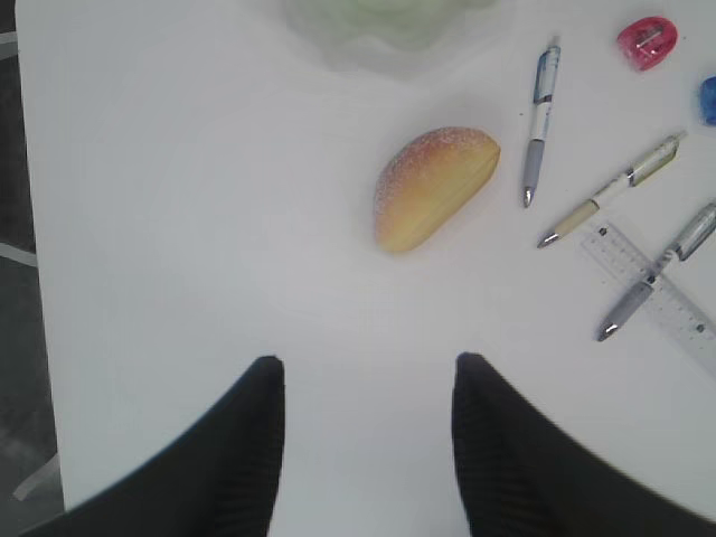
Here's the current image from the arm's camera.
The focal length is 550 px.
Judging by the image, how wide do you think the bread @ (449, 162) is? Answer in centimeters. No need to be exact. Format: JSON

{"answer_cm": 6}

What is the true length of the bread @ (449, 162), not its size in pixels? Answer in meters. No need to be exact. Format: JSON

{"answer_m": 0.11}

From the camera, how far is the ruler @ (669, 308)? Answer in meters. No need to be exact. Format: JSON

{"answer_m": 0.41}

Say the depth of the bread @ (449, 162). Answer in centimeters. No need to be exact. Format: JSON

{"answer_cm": 39}

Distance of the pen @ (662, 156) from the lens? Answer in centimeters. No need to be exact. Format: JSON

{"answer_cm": 43}

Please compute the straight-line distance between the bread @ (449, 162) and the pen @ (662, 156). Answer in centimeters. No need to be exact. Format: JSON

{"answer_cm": 18}

